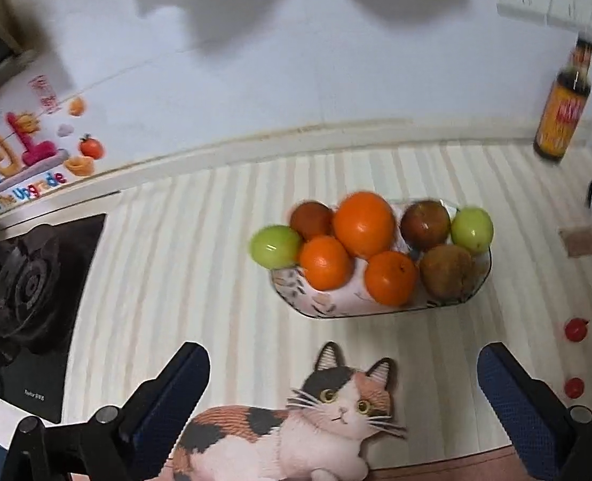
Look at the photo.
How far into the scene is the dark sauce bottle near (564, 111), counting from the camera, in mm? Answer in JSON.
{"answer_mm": 366}
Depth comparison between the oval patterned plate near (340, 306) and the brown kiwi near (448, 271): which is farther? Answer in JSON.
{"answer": "oval patterned plate"}
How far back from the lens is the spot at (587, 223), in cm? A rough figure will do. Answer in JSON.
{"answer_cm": 37}
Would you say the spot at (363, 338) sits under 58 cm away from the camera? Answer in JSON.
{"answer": true}
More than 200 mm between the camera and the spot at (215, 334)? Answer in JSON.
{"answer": true}
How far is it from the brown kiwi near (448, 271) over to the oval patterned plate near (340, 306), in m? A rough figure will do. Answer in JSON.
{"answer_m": 0.13}
